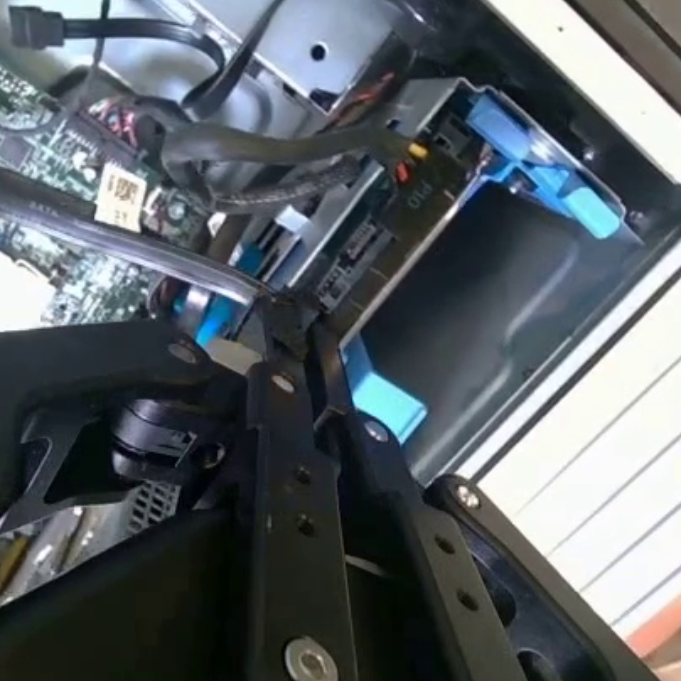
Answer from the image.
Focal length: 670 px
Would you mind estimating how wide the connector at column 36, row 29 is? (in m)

About 0.019 meters across.

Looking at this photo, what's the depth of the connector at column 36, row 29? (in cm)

Depth: 24.4 centimeters.

